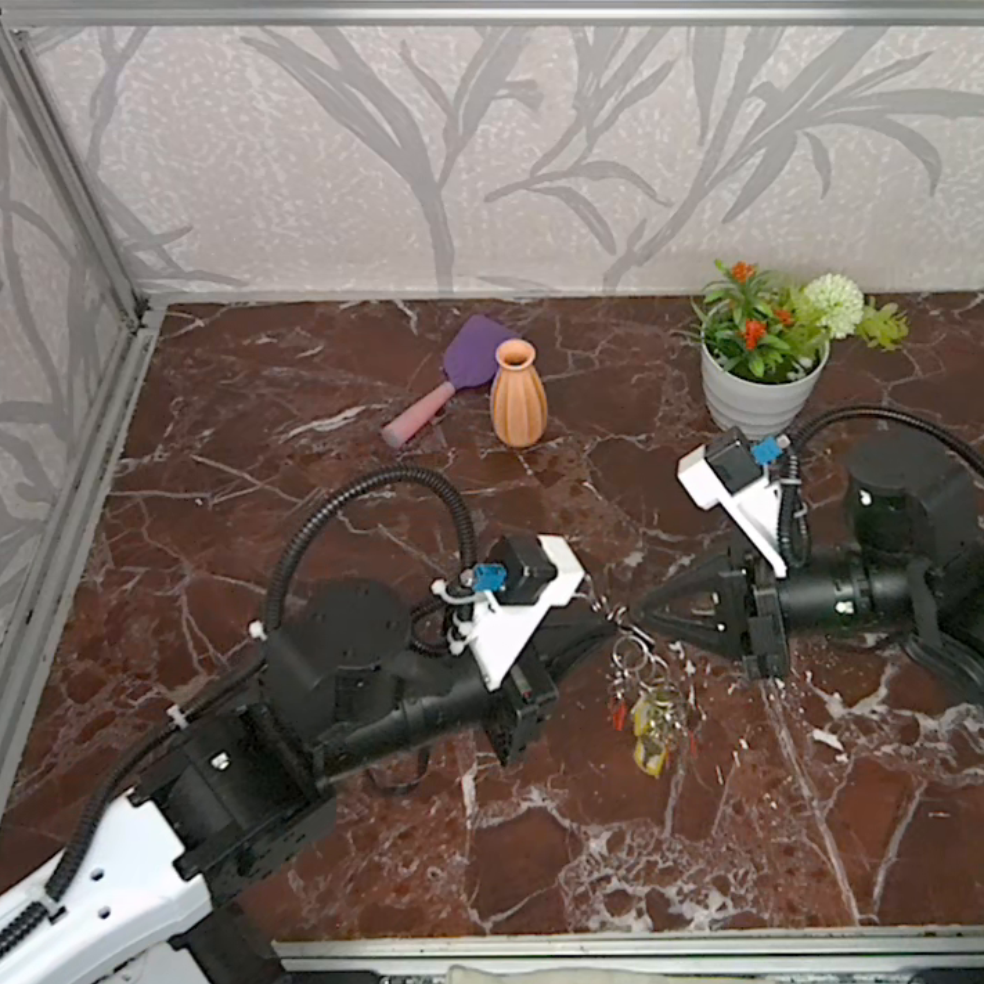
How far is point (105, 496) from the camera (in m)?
1.062
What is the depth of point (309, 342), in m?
1.193
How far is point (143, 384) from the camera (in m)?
1.161
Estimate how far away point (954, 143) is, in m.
1.115
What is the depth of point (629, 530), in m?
1.024
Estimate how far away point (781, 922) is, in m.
0.798
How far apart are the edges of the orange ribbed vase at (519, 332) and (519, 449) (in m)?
0.127
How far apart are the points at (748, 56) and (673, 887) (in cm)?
77.4
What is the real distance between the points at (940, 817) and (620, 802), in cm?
26.7
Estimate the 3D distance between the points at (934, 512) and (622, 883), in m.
0.444
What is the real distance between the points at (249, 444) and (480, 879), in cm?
51.9
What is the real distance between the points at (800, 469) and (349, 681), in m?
0.298
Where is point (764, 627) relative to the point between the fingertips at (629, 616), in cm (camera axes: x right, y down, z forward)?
7.9, -0.6, -5.9
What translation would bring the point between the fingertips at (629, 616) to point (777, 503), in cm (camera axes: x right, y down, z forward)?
9.1, -8.0, -3.9
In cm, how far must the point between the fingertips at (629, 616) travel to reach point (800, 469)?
15.1
